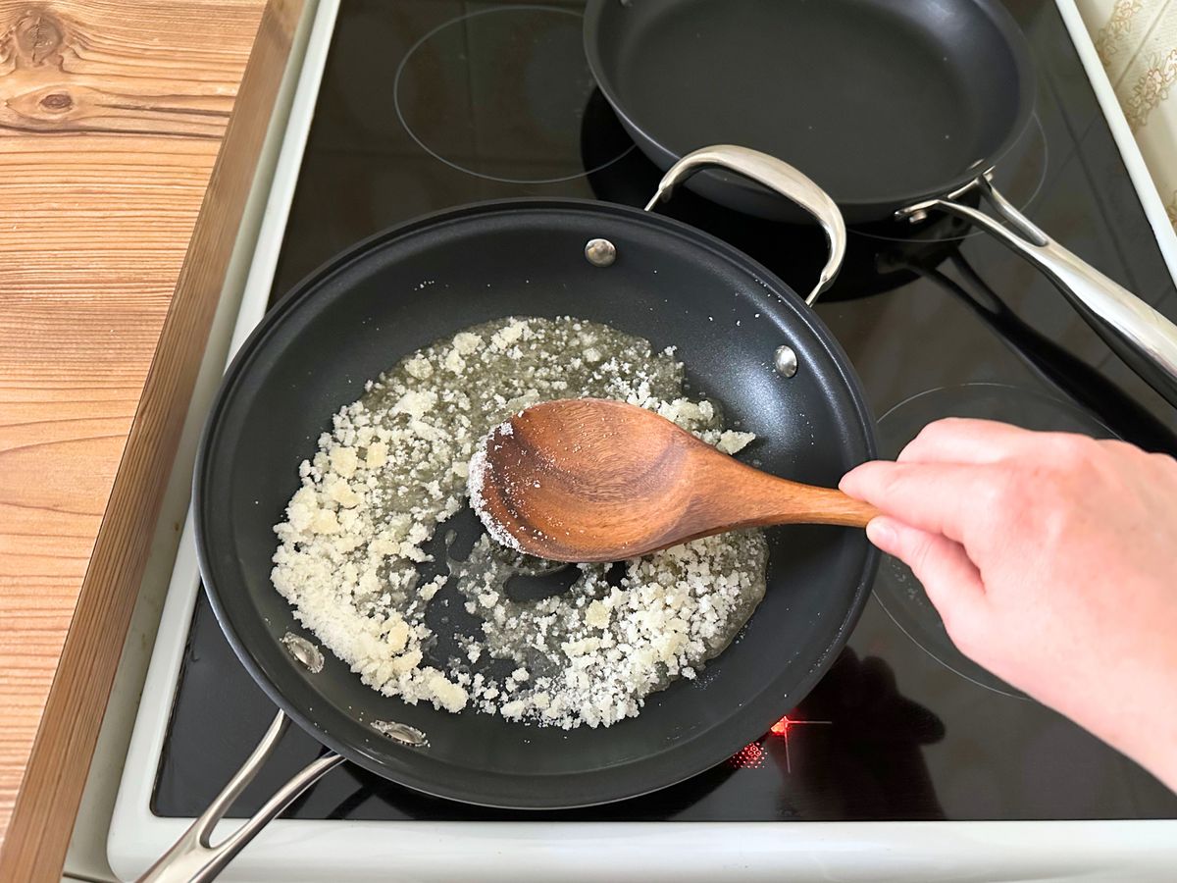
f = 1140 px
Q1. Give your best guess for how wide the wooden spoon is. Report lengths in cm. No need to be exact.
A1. 6 centimetres

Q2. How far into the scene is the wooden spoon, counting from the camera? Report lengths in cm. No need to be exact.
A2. 49 centimetres

